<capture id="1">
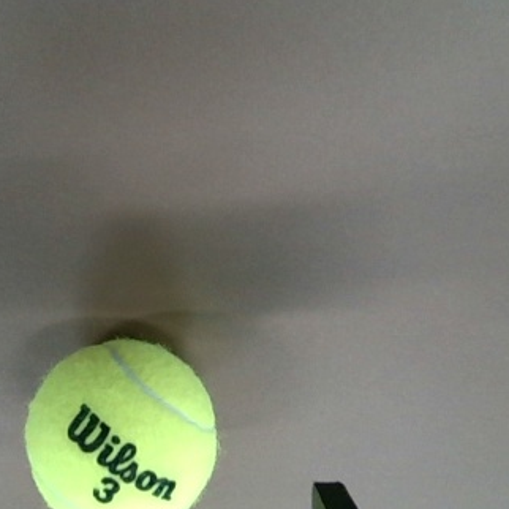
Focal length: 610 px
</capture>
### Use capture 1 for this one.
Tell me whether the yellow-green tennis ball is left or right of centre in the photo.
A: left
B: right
A

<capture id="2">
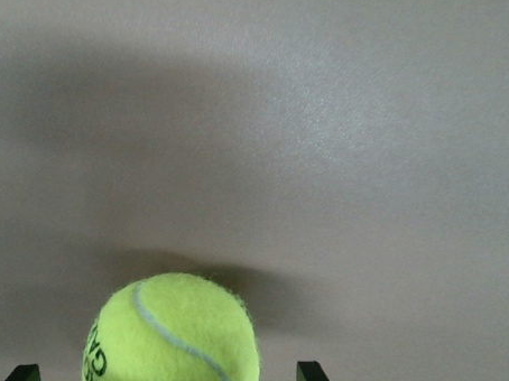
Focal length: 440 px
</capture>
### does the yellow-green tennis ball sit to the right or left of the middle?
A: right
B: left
B

